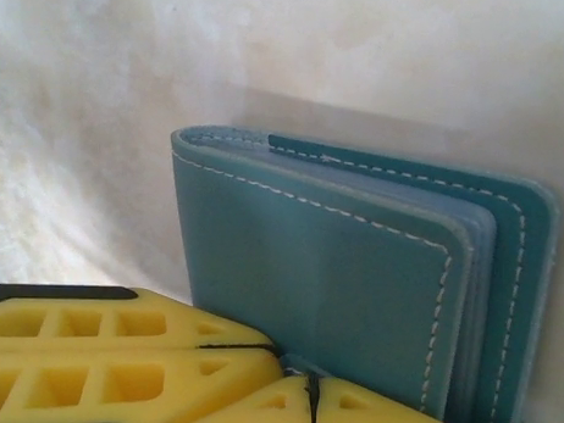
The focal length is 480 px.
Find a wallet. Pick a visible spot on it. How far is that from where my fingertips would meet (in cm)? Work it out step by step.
Where the fingertips would meet: pixel (317, 402), depth ≈ 9.3 cm
Wallet: pixel (393, 273), depth ≈ 7.5 cm
Ahead = object depth − fingertip depth = 7.5 − 9.3 = -1.8 cm
Right of the fingertips ≈ 1.2 cm
Down from the fingertips ≈ -2.7 cm
Distance = √(ahead² + right² + down²) = √((-1.8)² + 1.2² + (-2.7)²) = 3.5 cm
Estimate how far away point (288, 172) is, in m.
0.083
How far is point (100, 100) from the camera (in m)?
0.147
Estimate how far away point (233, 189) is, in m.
0.092
